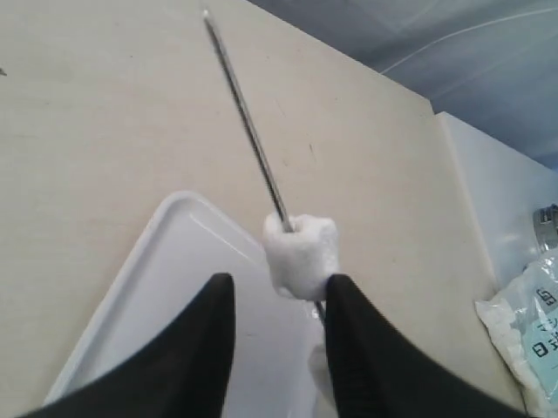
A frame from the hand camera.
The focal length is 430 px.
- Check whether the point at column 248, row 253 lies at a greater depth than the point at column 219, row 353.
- yes
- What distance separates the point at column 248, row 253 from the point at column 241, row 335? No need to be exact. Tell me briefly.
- They're about 3 in apart.
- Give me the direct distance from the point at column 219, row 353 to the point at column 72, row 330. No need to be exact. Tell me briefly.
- Best guess: 8 in.
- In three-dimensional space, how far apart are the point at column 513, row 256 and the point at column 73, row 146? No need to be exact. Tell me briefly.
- Looks like 35 in.
